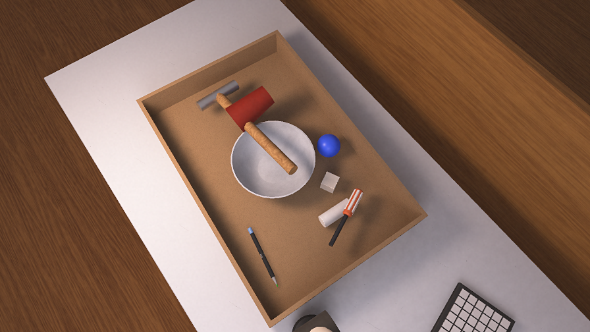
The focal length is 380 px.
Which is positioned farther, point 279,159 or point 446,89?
point 446,89

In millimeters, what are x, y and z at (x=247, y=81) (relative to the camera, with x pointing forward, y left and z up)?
(1016, 128, 227)

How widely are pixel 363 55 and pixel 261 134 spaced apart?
0.53 meters

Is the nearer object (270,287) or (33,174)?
(270,287)

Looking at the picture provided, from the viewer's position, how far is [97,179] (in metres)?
1.81

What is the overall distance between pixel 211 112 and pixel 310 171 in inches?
12.30

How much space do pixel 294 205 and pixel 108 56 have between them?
663 millimetres

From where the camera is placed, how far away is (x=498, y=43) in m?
0.77

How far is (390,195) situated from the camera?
900mm

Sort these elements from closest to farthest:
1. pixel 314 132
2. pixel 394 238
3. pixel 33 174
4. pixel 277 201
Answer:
1. pixel 394 238
2. pixel 277 201
3. pixel 314 132
4. pixel 33 174

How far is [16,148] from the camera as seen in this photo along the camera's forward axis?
186.8 cm

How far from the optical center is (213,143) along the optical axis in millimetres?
944

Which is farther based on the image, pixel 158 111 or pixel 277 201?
pixel 158 111

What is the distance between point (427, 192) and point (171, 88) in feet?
2.20

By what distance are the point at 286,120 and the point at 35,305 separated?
1425 mm

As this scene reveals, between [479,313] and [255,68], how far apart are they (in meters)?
0.80

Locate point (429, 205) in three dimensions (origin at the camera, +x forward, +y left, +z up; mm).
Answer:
(895, -317, -94)

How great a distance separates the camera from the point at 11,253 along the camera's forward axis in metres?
1.67

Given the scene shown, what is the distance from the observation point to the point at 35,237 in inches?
67.06

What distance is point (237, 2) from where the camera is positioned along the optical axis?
1127mm

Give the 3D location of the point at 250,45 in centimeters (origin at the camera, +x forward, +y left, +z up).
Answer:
(97.3, 11.4, 31.1)

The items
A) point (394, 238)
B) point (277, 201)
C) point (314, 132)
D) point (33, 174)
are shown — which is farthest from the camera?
point (33, 174)

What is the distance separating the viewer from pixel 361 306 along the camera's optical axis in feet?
2.65
